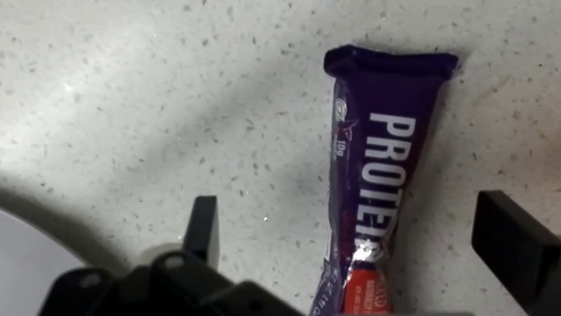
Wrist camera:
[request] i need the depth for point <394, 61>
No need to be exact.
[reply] 7 in
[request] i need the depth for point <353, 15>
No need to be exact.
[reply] 8 in
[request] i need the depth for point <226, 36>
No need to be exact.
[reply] 8 in
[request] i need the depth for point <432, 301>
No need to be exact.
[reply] 9 in
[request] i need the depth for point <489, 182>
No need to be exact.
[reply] 8 in
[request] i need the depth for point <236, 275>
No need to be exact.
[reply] 9 in
